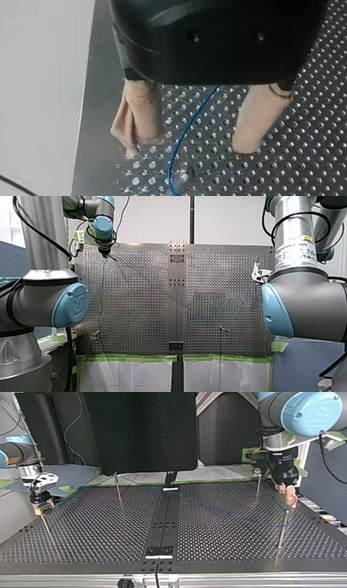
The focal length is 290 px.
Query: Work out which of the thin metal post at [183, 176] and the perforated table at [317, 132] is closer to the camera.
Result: the thin metal post
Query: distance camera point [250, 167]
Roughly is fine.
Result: 376 millimeters
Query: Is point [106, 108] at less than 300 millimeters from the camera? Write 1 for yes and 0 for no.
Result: 0
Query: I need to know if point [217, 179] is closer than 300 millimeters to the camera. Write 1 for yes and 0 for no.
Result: 0
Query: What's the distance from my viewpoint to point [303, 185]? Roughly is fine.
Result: 373 millimeters
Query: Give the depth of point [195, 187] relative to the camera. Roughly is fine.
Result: 357 millimeters
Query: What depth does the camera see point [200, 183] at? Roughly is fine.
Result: 362 millimeters
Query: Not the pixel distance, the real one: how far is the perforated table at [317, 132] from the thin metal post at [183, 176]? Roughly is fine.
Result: 278 millimeters
